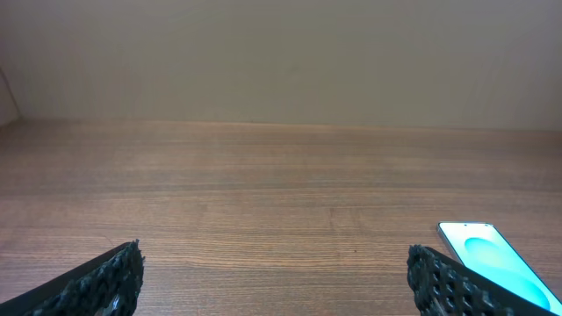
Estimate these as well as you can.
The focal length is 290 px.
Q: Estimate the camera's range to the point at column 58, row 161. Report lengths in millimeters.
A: 464 mm, roughly.
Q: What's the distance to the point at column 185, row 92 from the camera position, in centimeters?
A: Looks like 59.4 cm.
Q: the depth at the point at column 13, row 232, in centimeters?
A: The depth is 32.8 cm.
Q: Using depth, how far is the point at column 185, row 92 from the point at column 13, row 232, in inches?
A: ~14.4 in
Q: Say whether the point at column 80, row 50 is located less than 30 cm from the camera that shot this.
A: no
